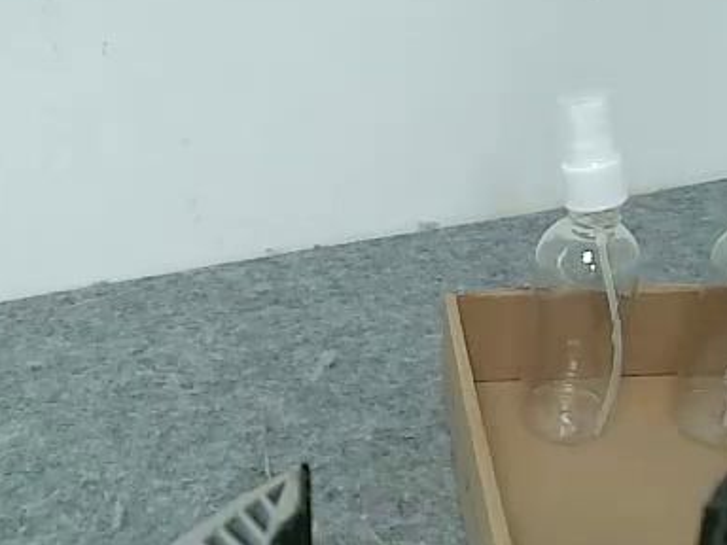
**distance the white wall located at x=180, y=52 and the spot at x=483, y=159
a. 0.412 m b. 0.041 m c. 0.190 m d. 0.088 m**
c

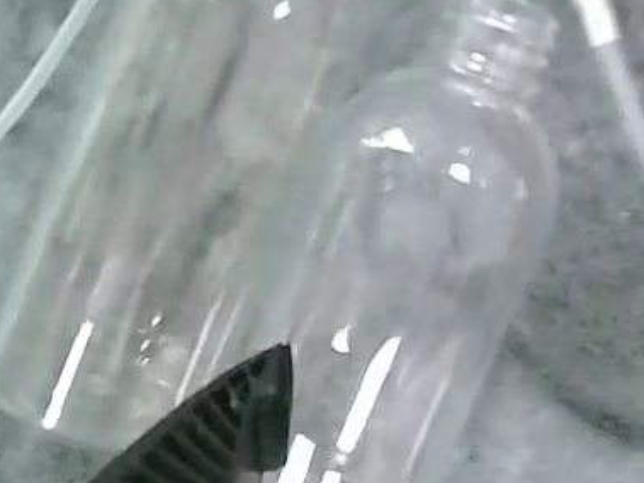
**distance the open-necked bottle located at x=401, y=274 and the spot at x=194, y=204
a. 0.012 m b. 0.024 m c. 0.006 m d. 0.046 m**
d

